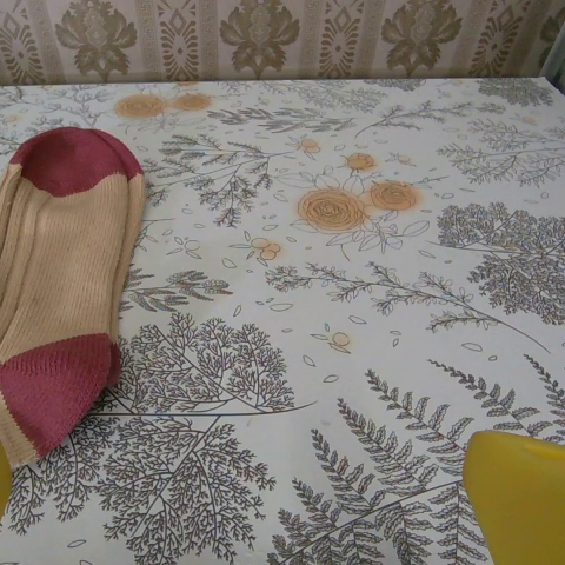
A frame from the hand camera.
whats the distance to the tan sock @ (x=28, y=283) from the gripper fingers
(Unit: centimeters) Format: JSON
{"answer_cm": 16.5}
